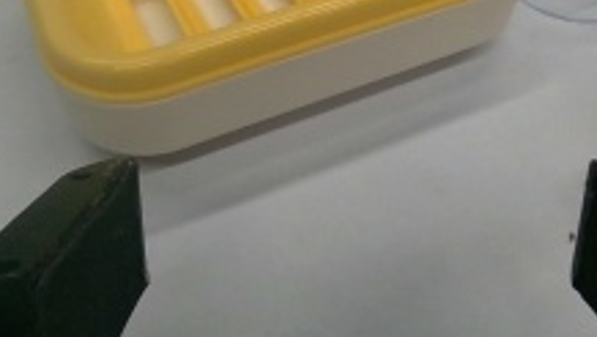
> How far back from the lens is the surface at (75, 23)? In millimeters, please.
155 millimeters
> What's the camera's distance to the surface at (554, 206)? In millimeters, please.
147 millimeters
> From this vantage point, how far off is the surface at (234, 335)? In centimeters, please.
12.7 centimeters
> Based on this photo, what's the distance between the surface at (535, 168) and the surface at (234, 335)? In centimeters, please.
8.7 centimeters
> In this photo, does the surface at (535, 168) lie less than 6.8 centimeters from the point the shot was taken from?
no
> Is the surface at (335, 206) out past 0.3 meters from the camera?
no
